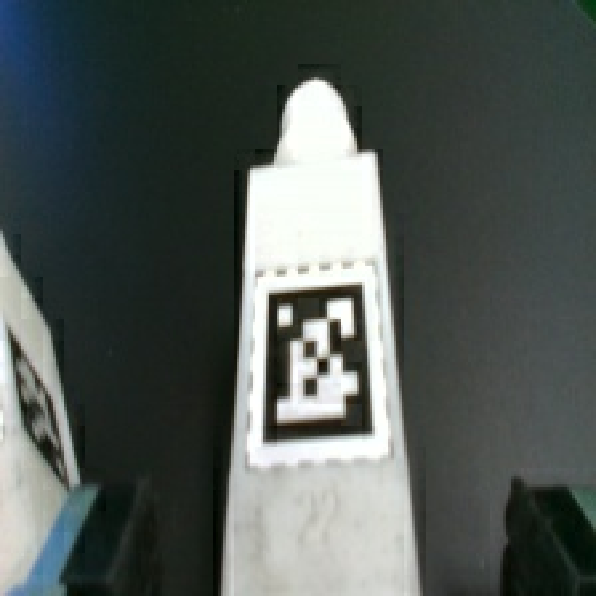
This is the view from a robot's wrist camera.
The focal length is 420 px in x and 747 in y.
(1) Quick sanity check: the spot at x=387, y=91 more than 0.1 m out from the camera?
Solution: yes
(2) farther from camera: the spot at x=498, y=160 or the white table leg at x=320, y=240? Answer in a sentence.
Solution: Seen from the camera, of the spot at x=498, y=160 and the white table leg at x=320, y=240 the further one is the spot at x=498, y=160.
